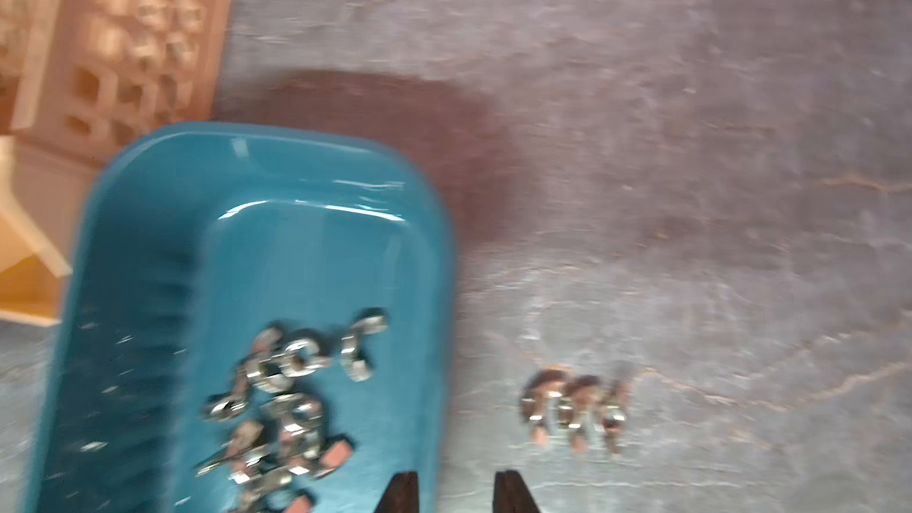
Q1. If you push the wing nuts at (296, 408) sideways from its left side, as seen from the camera, does it move toward the gripper or away from the gripper?
Options: away from the gripper | toward the gripper
A1. toward the gripper

Q2. If the frame stays fixed, which way must the picture move to put the storage box at (260, 159) in the centre, left or right?
Options: left | right
A2. right

